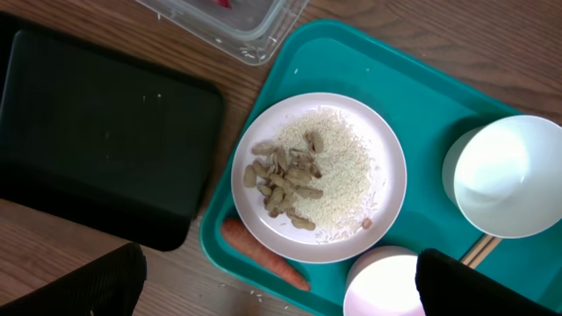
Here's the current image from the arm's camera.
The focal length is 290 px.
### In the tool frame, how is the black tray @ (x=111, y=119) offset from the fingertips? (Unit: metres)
left 0.192m / down 0.030m / forward 0.237m

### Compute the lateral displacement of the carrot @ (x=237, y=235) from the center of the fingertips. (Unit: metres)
left 0.048m

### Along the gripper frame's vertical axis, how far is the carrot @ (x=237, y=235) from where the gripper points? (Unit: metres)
down 0.140m

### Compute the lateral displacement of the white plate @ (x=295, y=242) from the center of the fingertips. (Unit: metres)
right 0.016m

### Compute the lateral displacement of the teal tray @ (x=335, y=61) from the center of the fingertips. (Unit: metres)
right 0.057m

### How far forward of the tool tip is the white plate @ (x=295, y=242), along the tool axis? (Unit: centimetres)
18.3cm

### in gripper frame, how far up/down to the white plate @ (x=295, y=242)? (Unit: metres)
down 0.160m

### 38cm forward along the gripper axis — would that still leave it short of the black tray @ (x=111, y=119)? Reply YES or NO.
NO

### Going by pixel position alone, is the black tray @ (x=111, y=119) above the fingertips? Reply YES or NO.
YES

